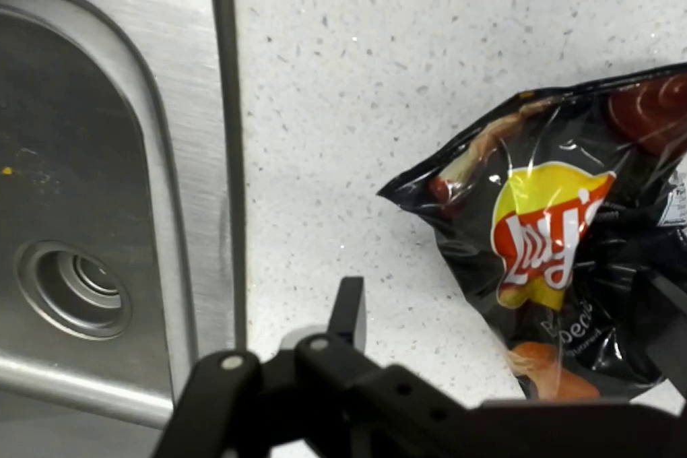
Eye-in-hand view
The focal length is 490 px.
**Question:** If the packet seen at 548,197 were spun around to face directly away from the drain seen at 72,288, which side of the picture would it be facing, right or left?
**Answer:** Right

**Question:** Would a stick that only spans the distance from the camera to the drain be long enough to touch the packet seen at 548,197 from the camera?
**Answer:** Yes

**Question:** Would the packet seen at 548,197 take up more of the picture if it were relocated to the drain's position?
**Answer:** No

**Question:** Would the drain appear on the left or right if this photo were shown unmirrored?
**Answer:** Left

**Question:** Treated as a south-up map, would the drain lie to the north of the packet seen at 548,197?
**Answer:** Yes

